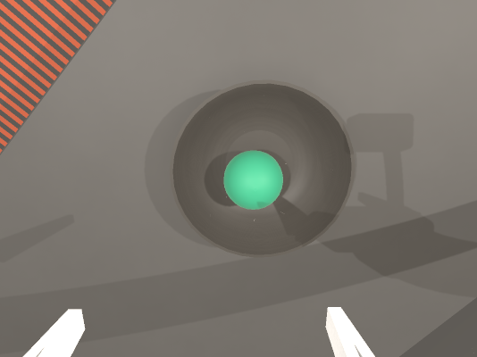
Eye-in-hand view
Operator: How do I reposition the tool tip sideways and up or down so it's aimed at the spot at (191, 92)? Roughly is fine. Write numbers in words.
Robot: thirty-three millimetres to the left, then forty-seven millimetres up
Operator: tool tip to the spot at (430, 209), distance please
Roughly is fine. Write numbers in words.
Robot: three hundred fifty-four millimetres
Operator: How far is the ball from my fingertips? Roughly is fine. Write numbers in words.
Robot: two hundred three millimetres
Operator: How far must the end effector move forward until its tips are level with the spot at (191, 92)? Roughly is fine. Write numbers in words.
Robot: two hundred sixty-one millimetres
